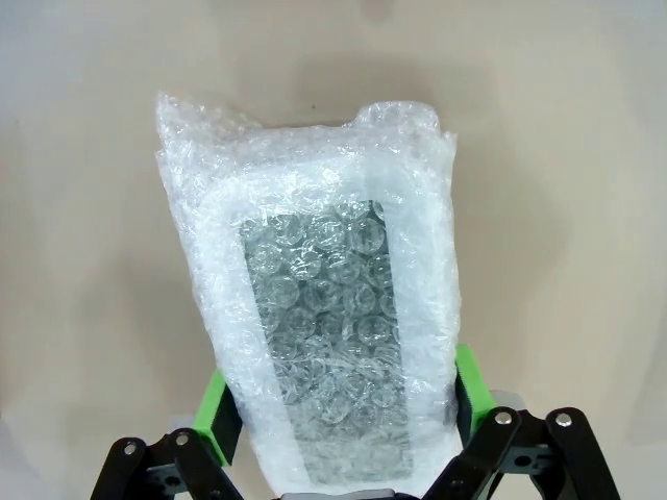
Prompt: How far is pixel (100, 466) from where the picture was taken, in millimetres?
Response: about 211 mm

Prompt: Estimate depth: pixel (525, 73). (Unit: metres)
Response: about 0.136 m

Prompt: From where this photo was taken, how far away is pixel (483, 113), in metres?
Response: about 0.142 m

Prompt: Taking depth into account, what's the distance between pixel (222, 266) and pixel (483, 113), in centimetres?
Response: about 11.8 cm

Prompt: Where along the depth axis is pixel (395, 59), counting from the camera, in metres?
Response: about 0.138 m

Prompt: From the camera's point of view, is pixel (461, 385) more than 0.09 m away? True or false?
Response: true

